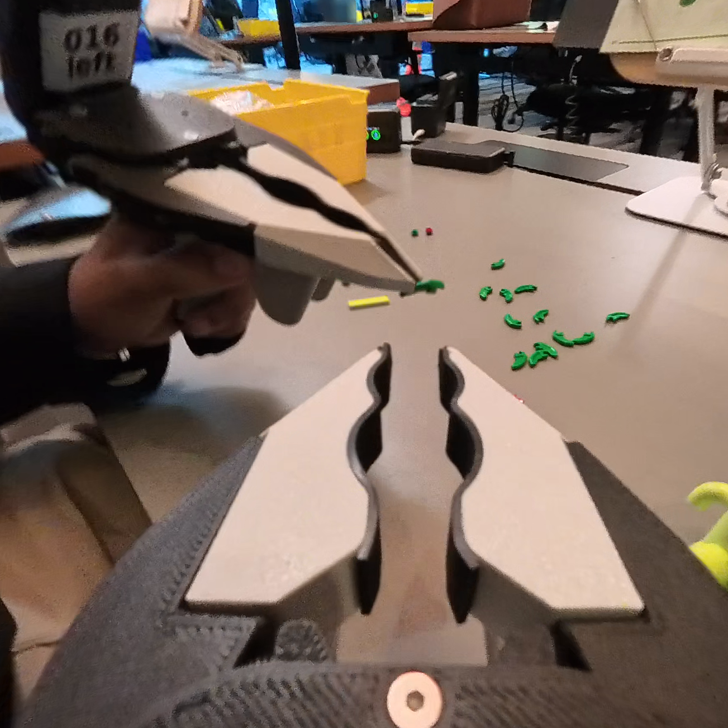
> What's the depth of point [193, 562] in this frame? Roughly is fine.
about 71 millimetres
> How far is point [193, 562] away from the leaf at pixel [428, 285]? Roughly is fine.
about 153 millimetres
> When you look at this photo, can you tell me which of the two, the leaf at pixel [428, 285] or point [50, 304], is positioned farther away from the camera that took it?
point [50, 304]
